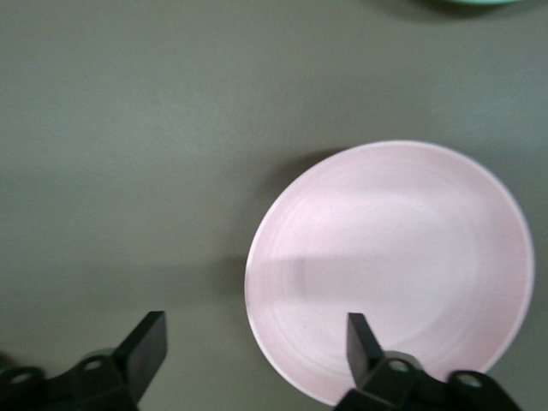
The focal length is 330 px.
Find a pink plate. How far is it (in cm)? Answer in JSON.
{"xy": [400, 233], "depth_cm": 24.8}
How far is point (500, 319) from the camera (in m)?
0.242
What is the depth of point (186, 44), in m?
0.227
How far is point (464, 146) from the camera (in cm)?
23.9
